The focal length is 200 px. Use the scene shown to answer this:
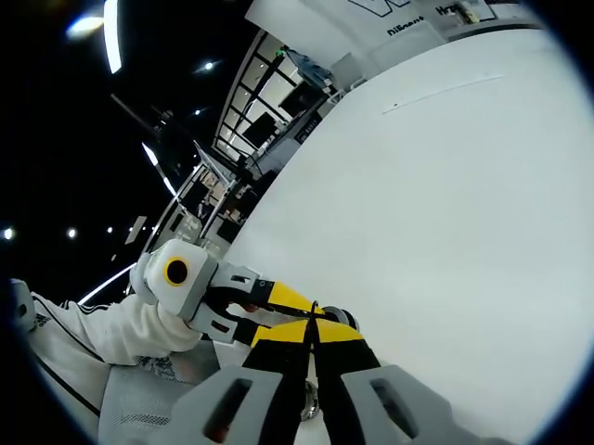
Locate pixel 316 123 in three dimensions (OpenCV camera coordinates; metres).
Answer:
(0.111, -1.229, 2.091)

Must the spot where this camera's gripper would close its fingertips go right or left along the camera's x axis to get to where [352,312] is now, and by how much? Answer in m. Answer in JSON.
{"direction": "right", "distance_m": 0.032}

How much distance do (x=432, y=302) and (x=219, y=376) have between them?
12.4 cm

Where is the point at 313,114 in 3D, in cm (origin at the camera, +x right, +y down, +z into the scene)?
(6.7, -133.3, 203.9)

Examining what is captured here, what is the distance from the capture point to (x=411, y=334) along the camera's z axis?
0.100m

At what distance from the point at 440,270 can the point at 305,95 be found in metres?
2.652

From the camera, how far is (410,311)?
0.363ft

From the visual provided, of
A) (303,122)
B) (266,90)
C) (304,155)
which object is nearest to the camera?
(304,155)

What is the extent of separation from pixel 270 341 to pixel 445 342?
0.323ft

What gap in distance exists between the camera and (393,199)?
188mm

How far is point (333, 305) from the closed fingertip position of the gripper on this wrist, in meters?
0.046

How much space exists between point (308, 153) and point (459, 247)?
53.9cm

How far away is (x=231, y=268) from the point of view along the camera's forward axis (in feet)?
0.623

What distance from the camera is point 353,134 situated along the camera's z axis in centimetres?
39.3

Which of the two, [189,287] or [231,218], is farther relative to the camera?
[231,218]

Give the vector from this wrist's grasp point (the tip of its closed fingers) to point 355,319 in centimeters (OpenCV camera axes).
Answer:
(3.4, 1.0, 1.3)

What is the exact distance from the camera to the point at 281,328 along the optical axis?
86 millimetres

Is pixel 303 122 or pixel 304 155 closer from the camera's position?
pixel 304 155

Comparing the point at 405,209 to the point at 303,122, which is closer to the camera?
the point at 405,209

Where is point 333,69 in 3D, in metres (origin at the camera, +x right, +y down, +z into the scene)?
(0.304, -1.836, 1.725)

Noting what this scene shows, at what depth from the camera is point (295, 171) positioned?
55.5cm

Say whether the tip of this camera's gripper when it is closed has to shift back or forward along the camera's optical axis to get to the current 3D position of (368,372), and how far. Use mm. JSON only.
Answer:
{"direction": "back", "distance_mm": 74}

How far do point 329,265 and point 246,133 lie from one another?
2.749 meters

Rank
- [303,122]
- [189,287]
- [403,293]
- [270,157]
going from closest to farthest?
[403,293] < [189,287] < [303,122] < [270,157]

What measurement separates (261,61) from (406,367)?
165.40 inches

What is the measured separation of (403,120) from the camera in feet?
0.882

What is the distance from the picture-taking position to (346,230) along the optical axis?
219 millimetres
